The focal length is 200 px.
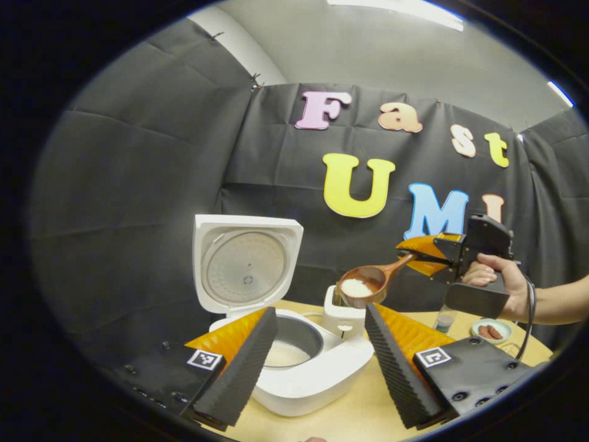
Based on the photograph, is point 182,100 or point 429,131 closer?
point 182,100

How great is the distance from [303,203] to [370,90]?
36.71 inches

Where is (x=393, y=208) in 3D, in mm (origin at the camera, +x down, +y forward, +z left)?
(-71, 851, -472)

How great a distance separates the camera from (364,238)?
2.876ft

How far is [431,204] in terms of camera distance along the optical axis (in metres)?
0.79

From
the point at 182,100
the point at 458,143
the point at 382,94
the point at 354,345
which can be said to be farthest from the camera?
the point at 382,94

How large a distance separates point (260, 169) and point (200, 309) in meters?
0.89

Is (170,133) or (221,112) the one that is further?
(221,112)

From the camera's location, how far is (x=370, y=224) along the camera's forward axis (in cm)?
87.3

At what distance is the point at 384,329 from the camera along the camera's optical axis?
92 millimetres

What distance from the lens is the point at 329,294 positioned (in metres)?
0.63

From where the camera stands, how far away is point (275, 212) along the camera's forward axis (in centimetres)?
95.6

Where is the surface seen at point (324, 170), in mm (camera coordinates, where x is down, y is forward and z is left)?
(-280, 926, -142)

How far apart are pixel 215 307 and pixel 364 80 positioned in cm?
276.2

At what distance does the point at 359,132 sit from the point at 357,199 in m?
0.42

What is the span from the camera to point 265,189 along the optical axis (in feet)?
3.18

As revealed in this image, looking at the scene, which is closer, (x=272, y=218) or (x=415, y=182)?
(x=272, y=218)

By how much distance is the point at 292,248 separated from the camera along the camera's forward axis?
1.587 feet

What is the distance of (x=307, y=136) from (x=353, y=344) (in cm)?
103.1

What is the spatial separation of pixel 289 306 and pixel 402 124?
4.089ft

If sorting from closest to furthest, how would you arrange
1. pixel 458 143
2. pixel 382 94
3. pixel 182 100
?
pixel 182 100 < pixel 458 143 < pixel 382 94

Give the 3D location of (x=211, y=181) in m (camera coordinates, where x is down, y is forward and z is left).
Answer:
(-0.224, 0.908, 0.419)

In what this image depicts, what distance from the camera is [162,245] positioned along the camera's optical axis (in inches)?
27.02
